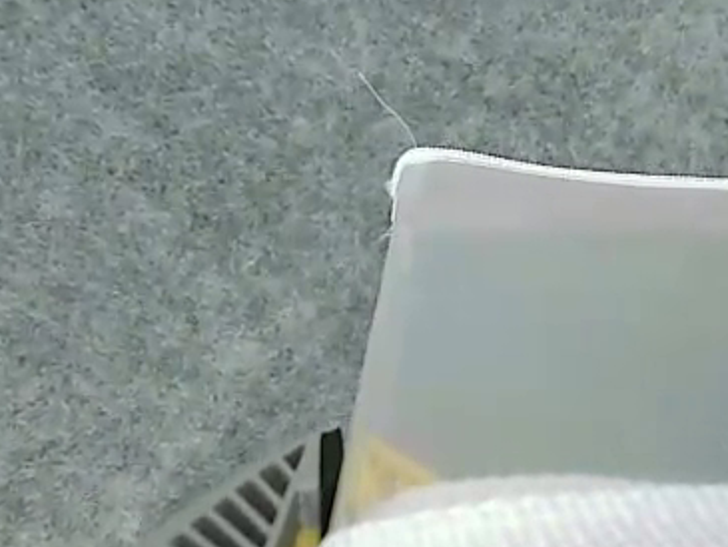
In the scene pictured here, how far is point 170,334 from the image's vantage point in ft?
0.891

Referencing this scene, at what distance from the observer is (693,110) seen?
0.938ft

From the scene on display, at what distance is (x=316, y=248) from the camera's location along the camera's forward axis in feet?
0.903

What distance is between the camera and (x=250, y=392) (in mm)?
274

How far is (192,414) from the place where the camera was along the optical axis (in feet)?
0.893

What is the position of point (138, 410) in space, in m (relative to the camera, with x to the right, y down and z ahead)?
(-0.067, 0.041, 0.271)

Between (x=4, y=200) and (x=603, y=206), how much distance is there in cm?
16.9

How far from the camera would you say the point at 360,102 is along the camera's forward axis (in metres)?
0.276

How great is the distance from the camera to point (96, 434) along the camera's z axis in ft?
0.886

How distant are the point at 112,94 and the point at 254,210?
0.052 meters

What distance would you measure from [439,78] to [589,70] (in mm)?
47

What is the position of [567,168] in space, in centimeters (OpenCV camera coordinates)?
(6.3, -3.2, 28.2)

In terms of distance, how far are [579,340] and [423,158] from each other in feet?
0.319

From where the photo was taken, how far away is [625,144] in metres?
0.284

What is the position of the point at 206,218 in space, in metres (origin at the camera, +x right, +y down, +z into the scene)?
(-0.047, -0.016, 0.272)

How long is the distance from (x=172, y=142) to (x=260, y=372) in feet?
0.238

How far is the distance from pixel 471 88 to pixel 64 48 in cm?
12.0

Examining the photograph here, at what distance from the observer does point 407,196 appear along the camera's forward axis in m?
0.273
